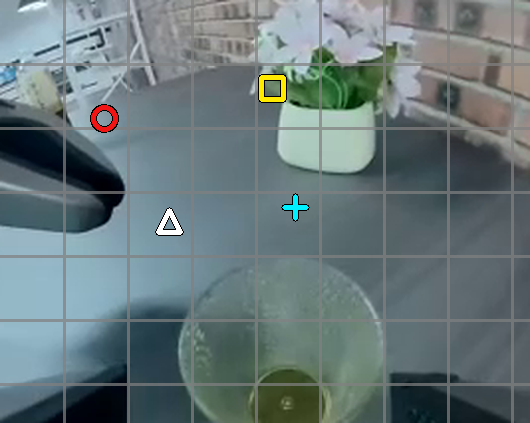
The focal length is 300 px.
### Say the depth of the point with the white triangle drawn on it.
12.8 in

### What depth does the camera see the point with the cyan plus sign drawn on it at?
12.7 in

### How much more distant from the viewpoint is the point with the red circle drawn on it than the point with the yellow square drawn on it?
13.7 in

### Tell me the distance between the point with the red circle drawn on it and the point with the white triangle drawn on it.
20.7 in

